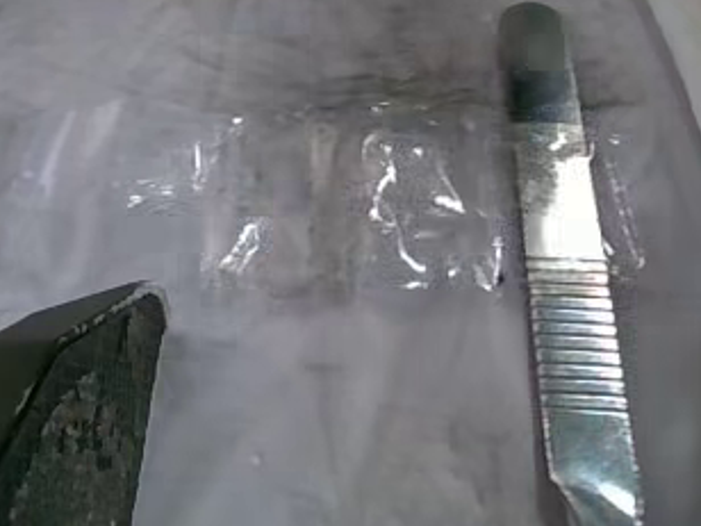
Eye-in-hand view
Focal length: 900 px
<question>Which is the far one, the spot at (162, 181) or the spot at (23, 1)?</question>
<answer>The spot at (23, 1).</answer>
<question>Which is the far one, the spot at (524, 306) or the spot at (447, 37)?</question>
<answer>The spot at (447, 37).</answer>
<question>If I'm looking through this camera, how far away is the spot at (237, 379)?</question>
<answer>0.100m.</answer>
